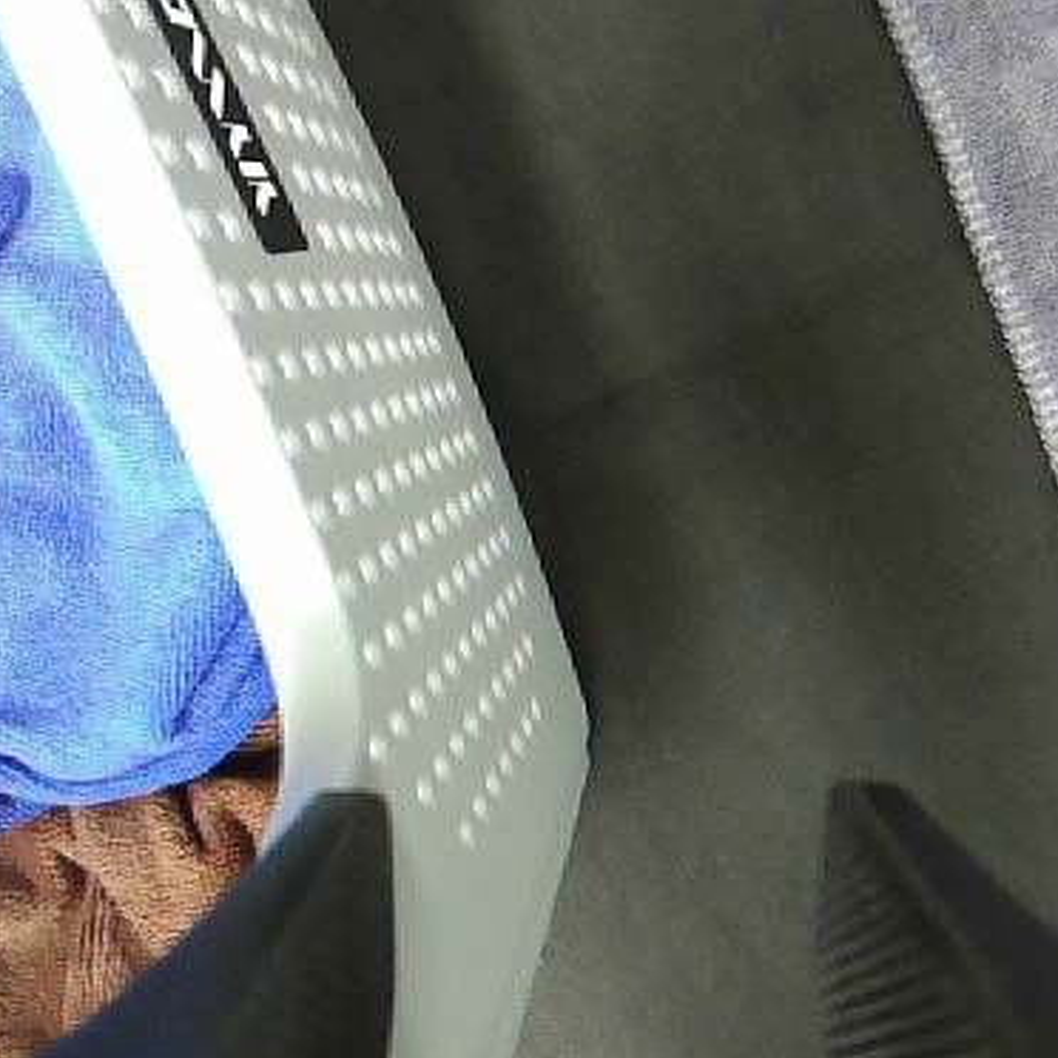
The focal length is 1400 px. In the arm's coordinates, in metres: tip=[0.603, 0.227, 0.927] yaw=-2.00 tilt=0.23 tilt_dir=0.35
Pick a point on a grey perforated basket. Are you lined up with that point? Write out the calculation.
Grey perforated basket: pixel (169, 55)
Where the gripper would land: (725, 493)
Offset right in the picture ≈ -0.067 m
Offset up in the picture ≈ 0.077 m
Picture right, in the arm's axes = (cos(yaw), sin(yaw)) = (cos(-2.00), sin(-2.00)) = (-0.416, -0.909)
Picture up, in the arm's axes = (-sin(yaw), cos(yaw)) = (0.909, -0.416)
Move = offset right * picture right + offset up * picture up = -0.067 * (-0.416, -0.909) + 0.077 * (0.909, -0.416) = (0.098, 0.029) m
Target = tip + move = (0.603, 0.227) + (0.098, 0.029) = (0.701, 0.256) m
Length of the move = sqrt(0.098^2 + 0.029^2) = 0.102 m
Lined up (within 0.02 m)? 0.102 >= 0.02, so no
